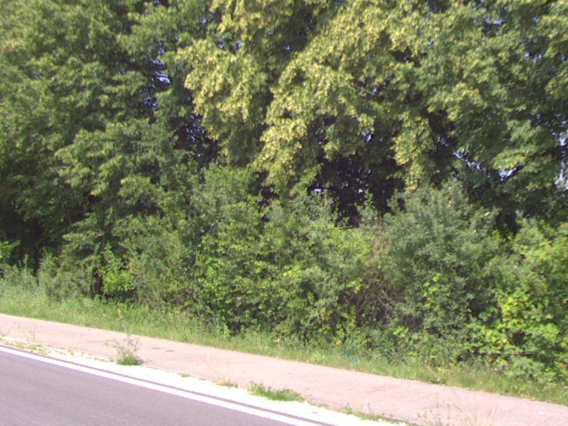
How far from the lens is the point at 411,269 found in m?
10.2

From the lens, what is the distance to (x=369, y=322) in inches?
453

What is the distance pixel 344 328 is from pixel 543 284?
3.54 meters

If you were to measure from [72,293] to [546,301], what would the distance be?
12.0 m

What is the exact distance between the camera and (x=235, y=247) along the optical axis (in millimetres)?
12145

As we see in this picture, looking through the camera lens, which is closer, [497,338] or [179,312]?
[497,338]

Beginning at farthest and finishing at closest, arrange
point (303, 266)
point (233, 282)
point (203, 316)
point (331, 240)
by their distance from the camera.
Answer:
point (203, 316) → point (233, 282) → point (303, 266) → point (331, 240)

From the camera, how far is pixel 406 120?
41.9 ft

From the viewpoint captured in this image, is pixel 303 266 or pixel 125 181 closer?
pixel 303 266

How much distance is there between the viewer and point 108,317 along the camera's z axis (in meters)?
15.5

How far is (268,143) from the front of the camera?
13.3m

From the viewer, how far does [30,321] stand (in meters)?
15.4

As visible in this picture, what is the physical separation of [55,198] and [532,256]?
59.5 feet

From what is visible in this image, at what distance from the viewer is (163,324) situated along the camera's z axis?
14.2 meters

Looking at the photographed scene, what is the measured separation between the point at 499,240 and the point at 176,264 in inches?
281

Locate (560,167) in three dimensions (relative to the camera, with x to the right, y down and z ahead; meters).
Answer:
(4.15, -0.67, 9.48)

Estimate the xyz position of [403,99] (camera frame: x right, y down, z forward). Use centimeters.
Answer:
(295, -271, 1556)

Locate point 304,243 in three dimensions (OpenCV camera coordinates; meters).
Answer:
(0.39, 0.56, 11.57)

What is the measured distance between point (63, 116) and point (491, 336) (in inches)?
607

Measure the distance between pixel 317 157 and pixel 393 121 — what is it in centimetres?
168

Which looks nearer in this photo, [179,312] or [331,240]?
[331,240]

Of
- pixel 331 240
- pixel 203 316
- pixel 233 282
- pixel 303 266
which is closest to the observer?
pixel 331 240

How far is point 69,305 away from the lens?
1664cm
